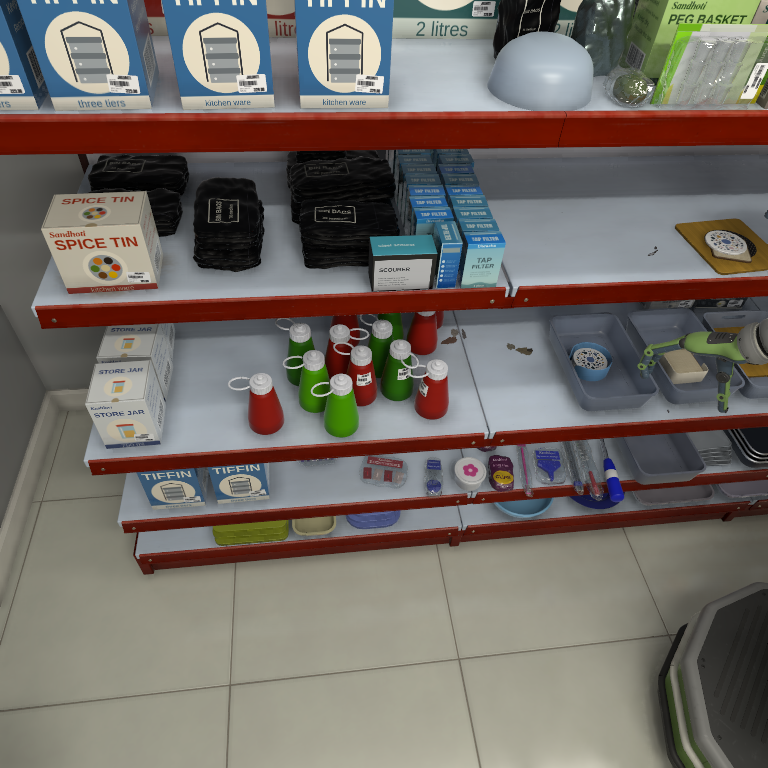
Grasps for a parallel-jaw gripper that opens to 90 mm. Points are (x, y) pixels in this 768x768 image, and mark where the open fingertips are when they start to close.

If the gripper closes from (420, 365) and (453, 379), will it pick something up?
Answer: Yes

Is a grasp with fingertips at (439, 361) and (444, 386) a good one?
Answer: Yes

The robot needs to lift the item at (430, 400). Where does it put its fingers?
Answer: [[421, 374], [450, 378]]

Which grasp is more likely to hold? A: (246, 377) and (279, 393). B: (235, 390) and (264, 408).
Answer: A

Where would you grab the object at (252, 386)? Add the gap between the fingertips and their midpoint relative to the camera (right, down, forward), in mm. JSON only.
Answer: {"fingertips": [[245, 393], [277, 388]], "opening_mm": 67, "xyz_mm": [-261, 15, 1296]}

